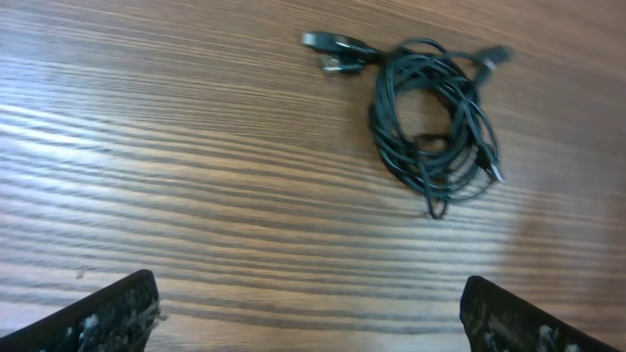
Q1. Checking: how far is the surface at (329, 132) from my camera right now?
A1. 21.9 centimetres

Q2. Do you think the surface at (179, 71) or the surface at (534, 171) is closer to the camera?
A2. the surface at (179, 71)

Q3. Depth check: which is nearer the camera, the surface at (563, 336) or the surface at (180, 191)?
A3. the surface at (563, 336)

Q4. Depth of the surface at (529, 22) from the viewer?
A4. 29.2 centimetres

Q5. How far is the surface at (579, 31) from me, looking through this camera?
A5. 31.2 centimetres

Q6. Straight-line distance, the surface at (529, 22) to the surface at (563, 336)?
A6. 32.8 centimetres

